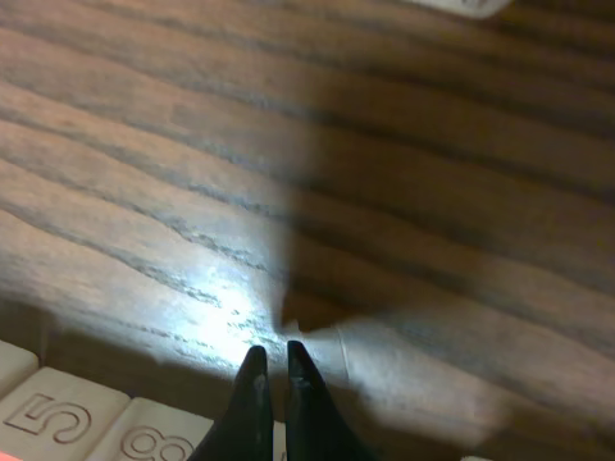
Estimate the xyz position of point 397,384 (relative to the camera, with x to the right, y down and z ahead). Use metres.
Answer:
(0.022, 0.039, 0.107)

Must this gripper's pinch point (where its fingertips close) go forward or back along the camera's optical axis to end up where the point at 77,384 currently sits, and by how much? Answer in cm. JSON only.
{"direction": "forward", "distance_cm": 2.0}

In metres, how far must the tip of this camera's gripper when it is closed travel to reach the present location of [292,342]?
0.011

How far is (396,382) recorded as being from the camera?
0.107m

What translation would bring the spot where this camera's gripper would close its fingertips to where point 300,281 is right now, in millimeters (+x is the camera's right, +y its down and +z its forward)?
(8, -22, 9)

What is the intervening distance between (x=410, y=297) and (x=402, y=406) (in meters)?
0.030

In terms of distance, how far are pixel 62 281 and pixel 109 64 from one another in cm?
6.0

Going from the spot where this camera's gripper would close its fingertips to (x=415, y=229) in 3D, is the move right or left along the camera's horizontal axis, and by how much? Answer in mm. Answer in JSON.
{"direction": "right", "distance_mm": 34}

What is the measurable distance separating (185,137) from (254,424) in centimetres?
6.6

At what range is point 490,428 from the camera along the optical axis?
108mm

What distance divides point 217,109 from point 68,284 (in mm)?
65

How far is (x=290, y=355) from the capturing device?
0.286 ft

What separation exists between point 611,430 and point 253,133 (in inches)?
4.28

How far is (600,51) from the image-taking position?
8.5 centimetres

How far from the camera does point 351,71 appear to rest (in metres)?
0.090

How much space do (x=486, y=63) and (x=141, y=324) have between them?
0.342 feet

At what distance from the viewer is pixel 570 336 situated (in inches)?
3.93

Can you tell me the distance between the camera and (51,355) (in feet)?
0.383

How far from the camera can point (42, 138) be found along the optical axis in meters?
0.101

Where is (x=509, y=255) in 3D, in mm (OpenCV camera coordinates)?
(44, 6, 97)

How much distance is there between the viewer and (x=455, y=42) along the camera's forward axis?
8.7 cm

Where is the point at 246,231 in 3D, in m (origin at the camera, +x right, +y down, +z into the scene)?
(-0.015, 0.000, 0.101)
